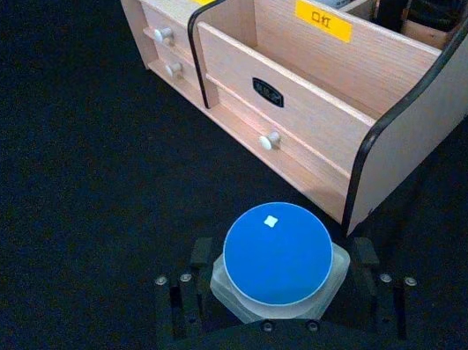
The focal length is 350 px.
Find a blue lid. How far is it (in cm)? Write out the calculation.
Position in the image: (278, 246)
Endpoints: (224, 253), (331, 253)
Apparent span = 331 − 224 = 107 px
Real span ≈ 5.2 cm
Depth = focal length × real span ÷ apparent span = 350 × 5.2 ÷ 107 = 17.0 cm
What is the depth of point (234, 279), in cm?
15.9
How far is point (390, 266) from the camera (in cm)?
21.3
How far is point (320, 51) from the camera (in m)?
0.26
